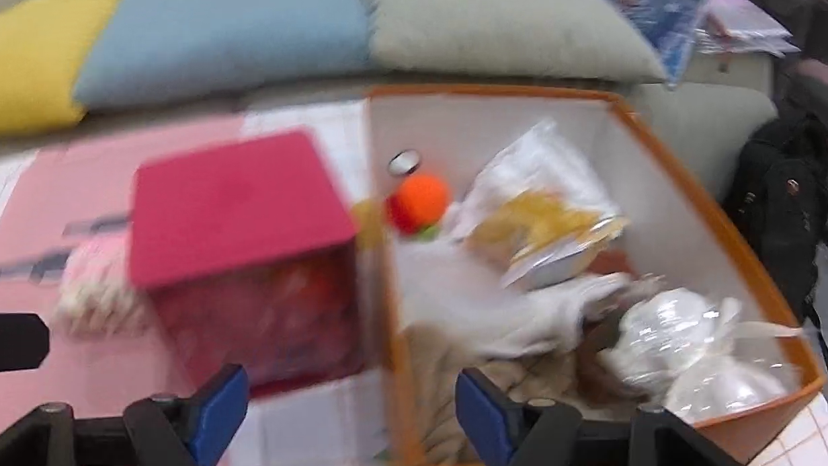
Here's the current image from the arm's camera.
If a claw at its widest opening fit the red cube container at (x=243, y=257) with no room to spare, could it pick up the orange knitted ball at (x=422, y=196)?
yes
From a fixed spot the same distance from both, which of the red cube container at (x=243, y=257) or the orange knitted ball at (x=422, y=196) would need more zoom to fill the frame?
the orange knitted ball
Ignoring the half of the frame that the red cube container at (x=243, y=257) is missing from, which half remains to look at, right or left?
left
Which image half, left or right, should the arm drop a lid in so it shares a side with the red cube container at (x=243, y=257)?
left
